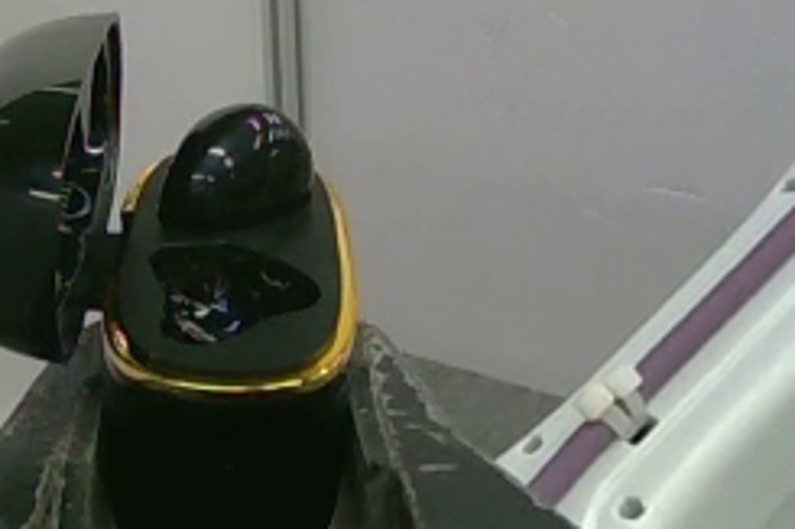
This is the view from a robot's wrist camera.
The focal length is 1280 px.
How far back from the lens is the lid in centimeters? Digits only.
10.9

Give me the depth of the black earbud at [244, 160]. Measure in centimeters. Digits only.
12.7

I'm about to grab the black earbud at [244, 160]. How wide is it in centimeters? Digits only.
1.5

